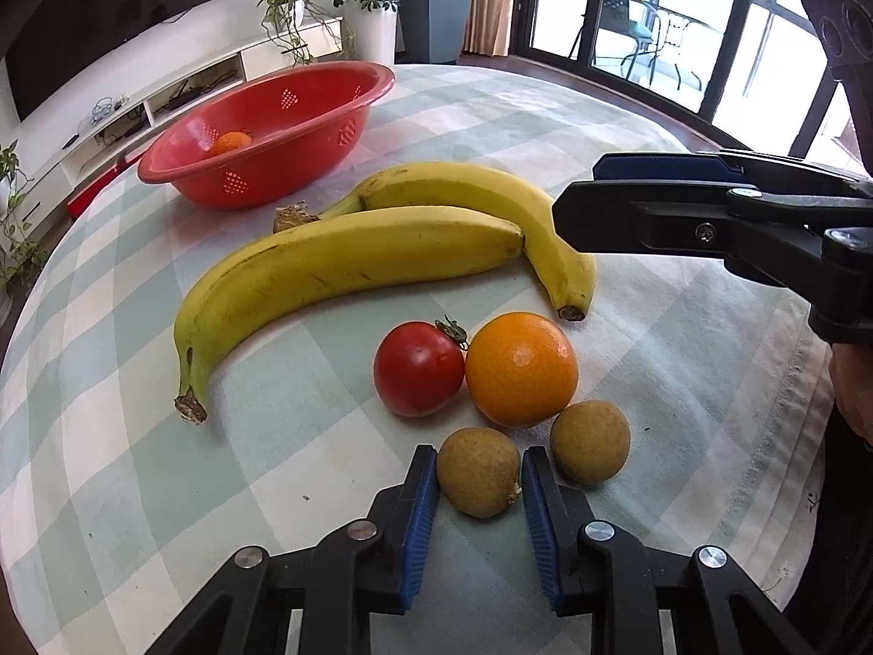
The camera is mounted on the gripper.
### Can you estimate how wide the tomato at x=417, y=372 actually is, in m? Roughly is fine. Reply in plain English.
The width of the tomato at x=417, y=372 is 0.03 meters.

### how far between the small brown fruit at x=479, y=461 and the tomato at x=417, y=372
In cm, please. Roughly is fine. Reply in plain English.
The tomato at x=417, y=372 lies at a distance from the small brown fruit at x=479, y=461 of about 3 centimeters.

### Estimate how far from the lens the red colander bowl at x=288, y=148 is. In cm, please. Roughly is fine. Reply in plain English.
The z-distance from the camera to the red colander bowl at x=288, y=148 is 16 centimeters.

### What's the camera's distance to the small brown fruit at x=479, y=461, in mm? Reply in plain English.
Relative to the camera, the small brown fruit at x=479, y=461 sits at a depth of 109 millimeters.

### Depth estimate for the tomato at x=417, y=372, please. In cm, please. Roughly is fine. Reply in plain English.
The tomato at x=417, y=372 appears at a camera distance of 12 centimeters.

